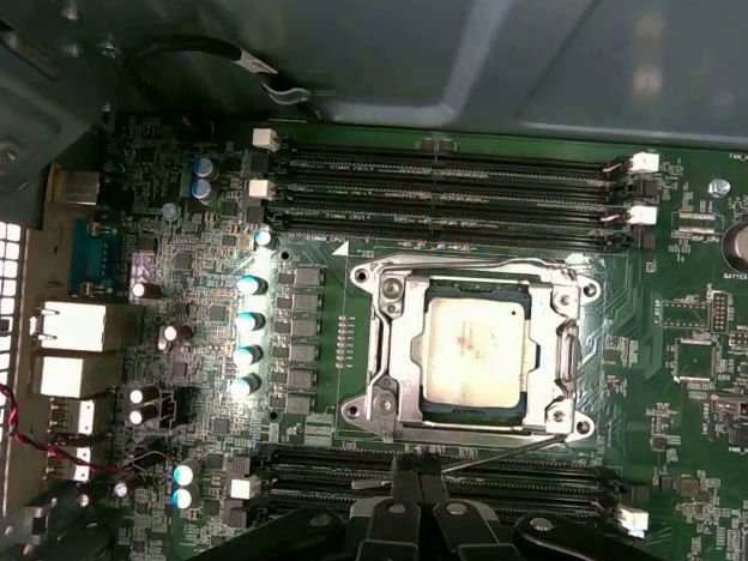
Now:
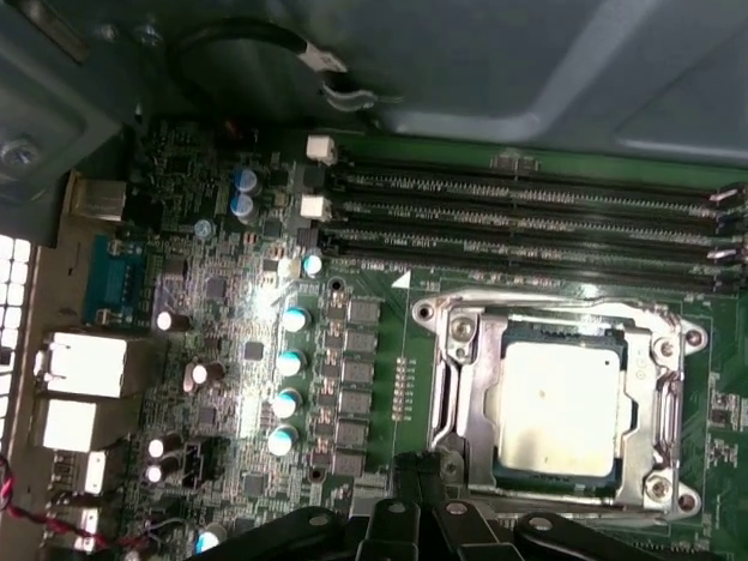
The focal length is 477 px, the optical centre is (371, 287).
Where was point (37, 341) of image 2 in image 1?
[31, 308]
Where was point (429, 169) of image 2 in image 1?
[362, 152]
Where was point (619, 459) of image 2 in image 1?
[524, 393]
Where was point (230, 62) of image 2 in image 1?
[181, 68]
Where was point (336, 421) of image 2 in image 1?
[288, 370]
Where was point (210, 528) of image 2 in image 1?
[186, 462]
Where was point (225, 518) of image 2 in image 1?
[199, 454]
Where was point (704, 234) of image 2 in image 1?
[598, 201]
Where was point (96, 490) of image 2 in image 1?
[88, 432]
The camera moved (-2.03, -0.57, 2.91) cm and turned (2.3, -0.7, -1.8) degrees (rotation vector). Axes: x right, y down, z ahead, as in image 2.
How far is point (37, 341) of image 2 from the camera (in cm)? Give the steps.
Same point in image 1: (31, 308)
Lens distortion: small
Corrected for the turn = (31, 308) rotated by (-2.3, 0.7, 1.8) degrees = (38, 316)
Parallax in y = 316 − 341 = -25 px
Pixels from centre = 316 − 287 = 29 px
Depth = (focal length × move down − pixels from centre × move ahead) ÷ parallax = (477 × (-0.57) − 29 × 2.91) ÷ (-25) = (-271.89 − 84.39) ÷ (-25) = -356.28 ÷ (-25) = 14.3 cm
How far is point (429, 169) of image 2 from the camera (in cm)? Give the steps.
Same point in image 1: (362, 152)
Lens distortion: small
Corrected for the turn = (362, 152) rotated by (-2.3, 0.7, 1.8) degrees = (372, 172)
Parallax in x = 372 − 429 = -57 px
Pixels from centre = 372 − 371 = 1 px
Depth = (focal length × move right − pixels from centre × move ahead) ÷ parallax = (477 × (-2.03) − 1 × 2.91) ÷ (-57) = (-968.31 − 2.91) ÷ (-57) = -971.22 ÷ (-57) = 17.0 cm
